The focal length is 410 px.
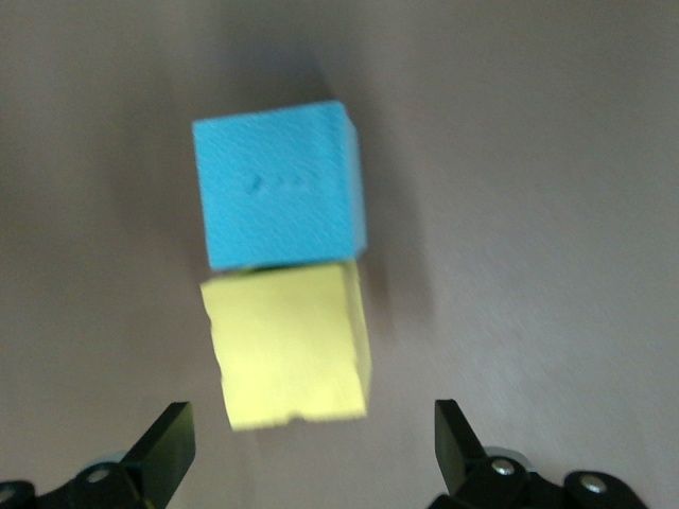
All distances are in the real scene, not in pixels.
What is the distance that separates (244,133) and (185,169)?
0.085 metres

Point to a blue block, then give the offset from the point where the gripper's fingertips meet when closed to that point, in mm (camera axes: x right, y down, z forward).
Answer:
(278,187), offset (-13, -85, -11)

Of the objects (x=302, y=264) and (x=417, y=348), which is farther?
(x=417, y=348)

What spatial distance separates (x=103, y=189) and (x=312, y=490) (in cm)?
20.8

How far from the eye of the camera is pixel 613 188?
0.197m

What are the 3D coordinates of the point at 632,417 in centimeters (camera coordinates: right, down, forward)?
(14.9, 8.3, 20.8)

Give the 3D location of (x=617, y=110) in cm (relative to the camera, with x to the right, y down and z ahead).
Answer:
(13.1, -6.9, 19.3)

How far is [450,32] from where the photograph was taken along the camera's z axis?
198 millimetres

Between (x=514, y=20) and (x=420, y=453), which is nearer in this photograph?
(x=514, y=20)

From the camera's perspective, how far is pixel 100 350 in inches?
9.41

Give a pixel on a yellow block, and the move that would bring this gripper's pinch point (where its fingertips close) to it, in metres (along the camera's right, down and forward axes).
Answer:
(290, 345), offset (-0.010, -0.024, 0.001)

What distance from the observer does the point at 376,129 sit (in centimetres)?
20.8

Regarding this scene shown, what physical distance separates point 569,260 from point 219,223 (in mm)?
167

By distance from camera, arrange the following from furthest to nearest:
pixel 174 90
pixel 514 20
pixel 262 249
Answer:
pixel 174 90
pixel 514 20
pixel 262 249

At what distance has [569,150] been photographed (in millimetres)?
198

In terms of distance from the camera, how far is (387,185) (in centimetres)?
21.0

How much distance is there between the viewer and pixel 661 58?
189mm

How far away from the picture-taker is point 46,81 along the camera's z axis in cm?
22.5

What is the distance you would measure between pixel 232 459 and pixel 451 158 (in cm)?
20.7
